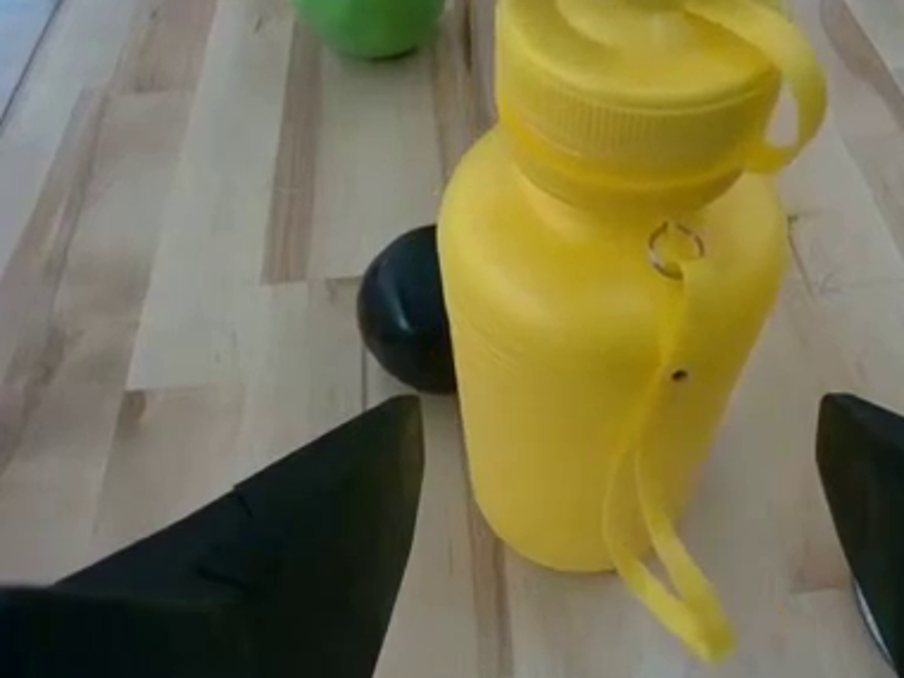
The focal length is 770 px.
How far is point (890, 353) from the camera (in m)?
0.294
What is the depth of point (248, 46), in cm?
40.1
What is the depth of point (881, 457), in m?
0.089
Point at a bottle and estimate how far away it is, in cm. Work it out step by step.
Position in the image: (610, 281)
Edge pixels: (438, 219), (778, 278)
Size in pixels = sqrt((778 - 438)^2 + (278 - 219)^2) = 345 px
Physical size ≈ 6.6 cm
Depth = focal length * physical size / size in pixels = 770 * 6.6 / 345 = 14.7 cm
